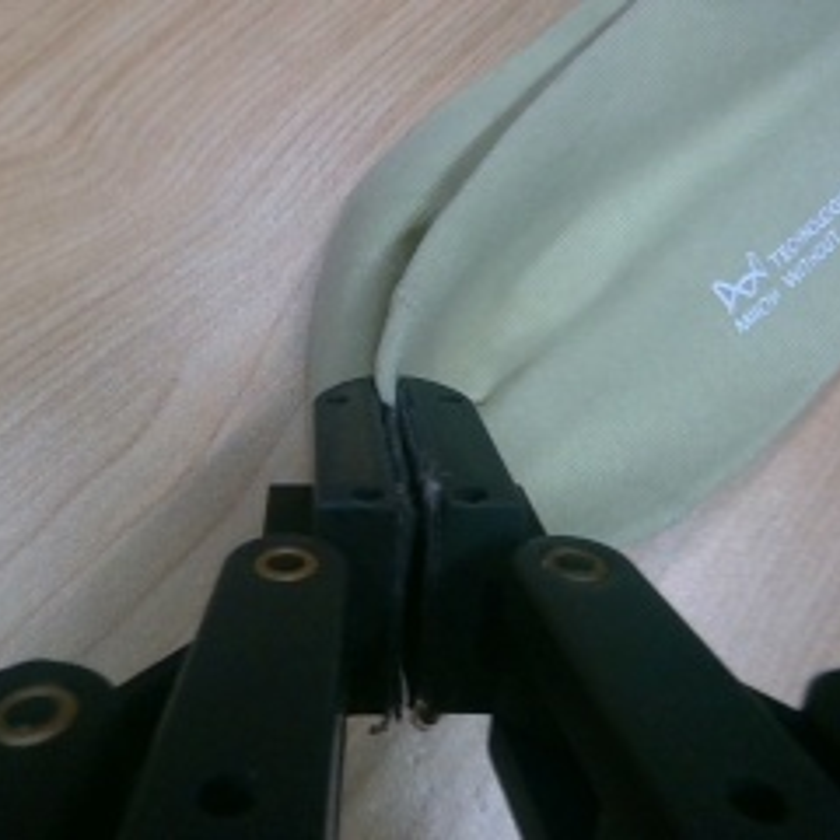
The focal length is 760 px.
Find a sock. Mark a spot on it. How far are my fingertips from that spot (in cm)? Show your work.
Where the fingertips would meet: at (384, 464), depth: about 11.2 cm
Sock: at (631, 246), depth: about 12.4 cm
Ahead = object depth - fingertip depth = 12.4 - 11.2 = 1.2 cm
Right of the fingertips: about 4.2 cm
Down from the fingertips: about -3.5 cm
Total distance = sqrt(ahead^2 + right^2 + down^2) = sqrt(1.2^2 + 4.2^2 + (-3.5)^2) = 5.6 cm
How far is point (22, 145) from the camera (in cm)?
13.7
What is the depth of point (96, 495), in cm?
11.8
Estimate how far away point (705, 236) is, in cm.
12.7
